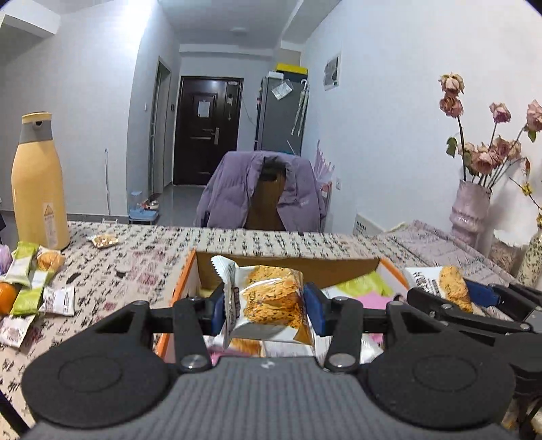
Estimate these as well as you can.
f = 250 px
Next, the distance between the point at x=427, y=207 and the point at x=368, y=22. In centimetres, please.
About 146.1 cm apart.

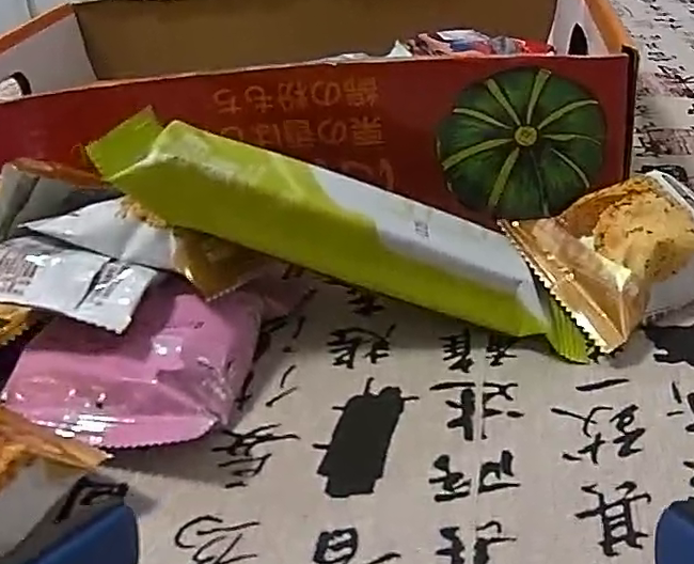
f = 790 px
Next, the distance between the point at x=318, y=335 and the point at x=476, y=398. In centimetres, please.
About 5.9 cm apart.

